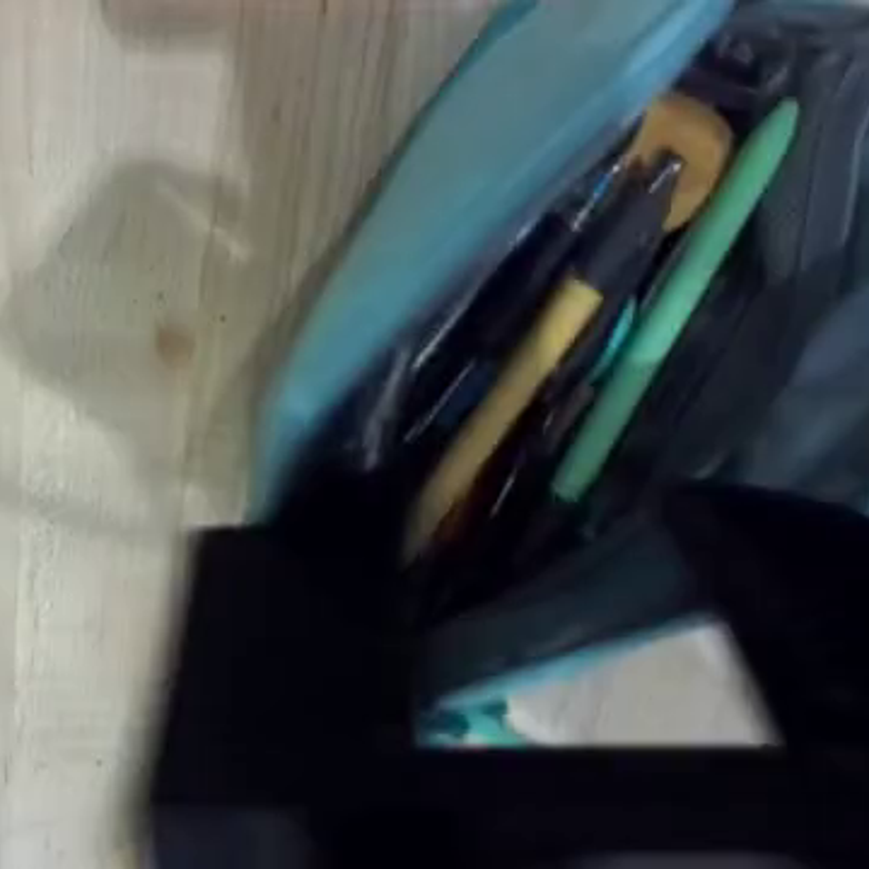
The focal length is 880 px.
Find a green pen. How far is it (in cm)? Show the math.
Pixel: (715, 230)
Edges: (557, 498), (792, 99)
Apparent size = sqrt((792 - 557)**2 + (498 - 99)**2) = 463 px
Actual size ~ 11.5 cm
Depth = focal length * actual size / apparent size = 880 * 11.5 / 463 = 21.9 cm
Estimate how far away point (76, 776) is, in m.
0.293
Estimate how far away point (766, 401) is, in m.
0.218
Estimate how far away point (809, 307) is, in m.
0.213
